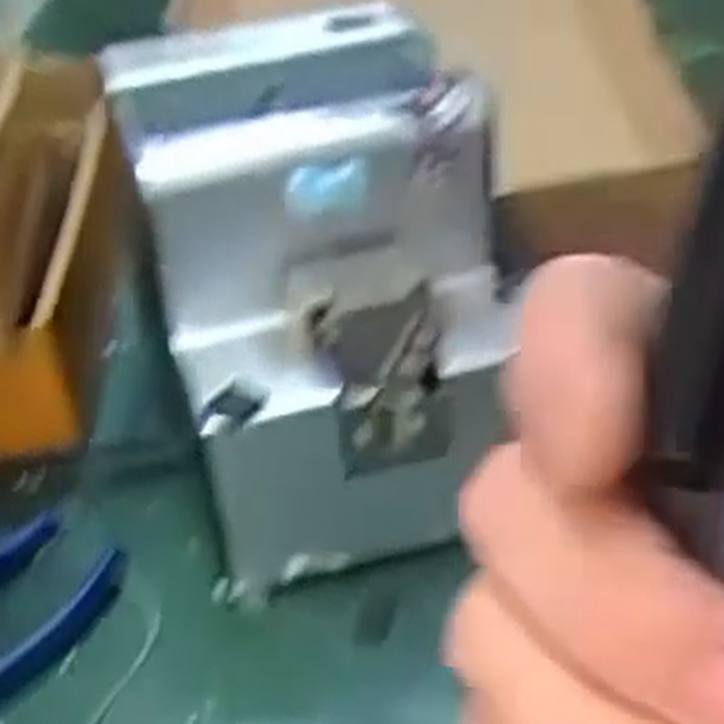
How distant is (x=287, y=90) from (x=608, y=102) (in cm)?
45.7

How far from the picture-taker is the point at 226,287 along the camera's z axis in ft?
1.500

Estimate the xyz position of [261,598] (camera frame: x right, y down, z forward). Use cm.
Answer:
(-3.6, 8.5, 45.8)

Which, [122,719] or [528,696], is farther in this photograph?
[122,719]

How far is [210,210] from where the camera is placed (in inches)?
17.28

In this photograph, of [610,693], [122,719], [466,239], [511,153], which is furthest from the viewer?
[511,153]

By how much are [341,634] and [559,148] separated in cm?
59.9

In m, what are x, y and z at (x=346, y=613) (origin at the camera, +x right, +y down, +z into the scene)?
(-0.006, 0.090, 0.459)

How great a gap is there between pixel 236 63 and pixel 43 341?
13.1 centimetres

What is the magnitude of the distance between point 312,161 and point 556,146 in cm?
56.6

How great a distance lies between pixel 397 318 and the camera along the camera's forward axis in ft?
1.443

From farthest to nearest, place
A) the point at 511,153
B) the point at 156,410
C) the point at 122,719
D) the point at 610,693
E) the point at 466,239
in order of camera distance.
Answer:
the point at 511,153 > the point at 156,410 > the point at 466,239 > the point at 122,719 > the point at 610,693

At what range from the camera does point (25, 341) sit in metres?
0.489

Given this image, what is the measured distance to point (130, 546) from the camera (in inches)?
18.84

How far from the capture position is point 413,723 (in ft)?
1.391

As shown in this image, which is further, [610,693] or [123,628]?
[123,628]

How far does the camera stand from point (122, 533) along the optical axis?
48.2 centimetres

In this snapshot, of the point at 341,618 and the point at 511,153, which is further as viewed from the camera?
the point at 511,153

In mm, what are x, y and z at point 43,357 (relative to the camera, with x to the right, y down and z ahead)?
(-122, -1, 498)

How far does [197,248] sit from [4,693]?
16.4 cm

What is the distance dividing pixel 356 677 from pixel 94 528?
11.7 centimetres

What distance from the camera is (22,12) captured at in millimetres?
1036

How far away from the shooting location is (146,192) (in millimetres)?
432
